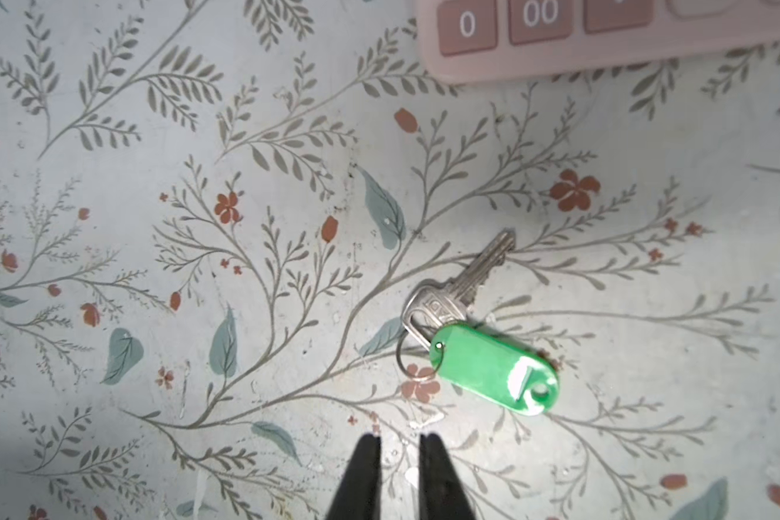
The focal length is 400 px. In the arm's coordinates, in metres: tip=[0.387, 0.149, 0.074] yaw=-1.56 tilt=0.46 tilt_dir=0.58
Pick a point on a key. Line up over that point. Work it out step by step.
Key: at (440, 304)
Where the gripper would land: (436, 355)
Offset right in the picture ≈ 0.001 m
Offset up in the picture ≈ 0.019 m
Picture right, in the arm's axes = (cos(yaw), sin(yaw)) = (cos(-1.56), sin(-1.56)) = (0.011, -1.000)
Picture up, in the arm's axes = (-sin(yaw), cos(yaw)) = (1.000, 0.011)
Move = offset right · picture right + offset up · picture up = 0.001 · (0.011, -1.000) + 0.019 · (1.000, 0.011) = (0.019, -0.001) m
New position = tip + move = (0.387, 0.149) + (0.019, -0.001) = (0.406, 0.148) m
Distance to move = √(0.019² + (-0.001)²) = 0.019 m
Lined up before the move (within 0.02 m)? 0.019 < 0.02, so yes
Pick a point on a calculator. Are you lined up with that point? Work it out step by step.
Calculator: at (619, 7)
Where the gripper would land: (436, 355)
Offset right in the picture ≈ 0.055 m
Offset up in the picture ≈ 0.108 m
Picture right, in the arm's axes = (cos(yaw), sin(yaw)) = (cos(-1.56), sin(-1.56)) = (0.011, -1.000)
Picture up, in the arm's axes = (-sin(yaw), cos(yaw)) = (1.000, 0.011)
Move = offset right · picture right + offset up · picture up = 0.055 · (0.011, -1.000) + 0.108 · (1.000, 0.011) = (0.109, -0.054) m
New position = tip + move = (0.387, 0.149) + (0.109, -0.054) = (0.496, 0.095) m
Distance to move = √(0.109² + (-0.054)²) = 0.122 m
Lined up (within 0.02 m)? 0.122 ≥ 0.02, so no
